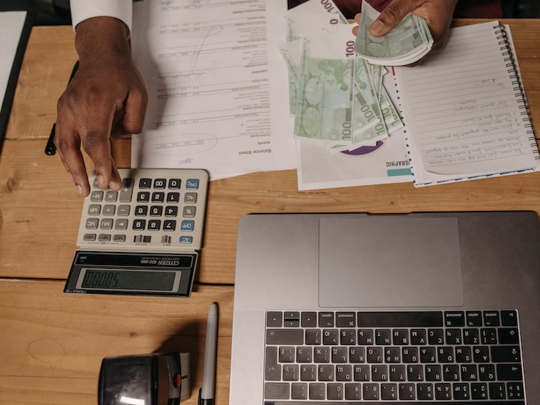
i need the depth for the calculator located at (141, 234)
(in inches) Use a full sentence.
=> In this image, the depth of the calculator located at (141, 234) is roughly 27 inches.
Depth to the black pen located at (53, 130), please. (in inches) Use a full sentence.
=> From the lens, the black pen located at (53, 130) is about 29 inches away.
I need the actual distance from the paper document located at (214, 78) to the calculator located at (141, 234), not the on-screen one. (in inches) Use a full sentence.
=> Between the paper document located at (214, 78) and the calculator located at (141, 234), the distance is 9 inches.
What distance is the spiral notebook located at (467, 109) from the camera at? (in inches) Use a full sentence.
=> The photo places the spiral notebook located at (467, 109) at a depth of 29 inches.
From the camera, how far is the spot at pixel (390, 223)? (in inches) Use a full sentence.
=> The photo places the spot at pixel (390, 223) at a depth of 27 inches.
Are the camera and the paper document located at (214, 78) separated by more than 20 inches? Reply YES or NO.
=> YES
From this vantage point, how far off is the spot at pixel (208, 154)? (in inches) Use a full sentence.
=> Looking through the camera, the spot at pixel (208, 154) is about 29 inches away.
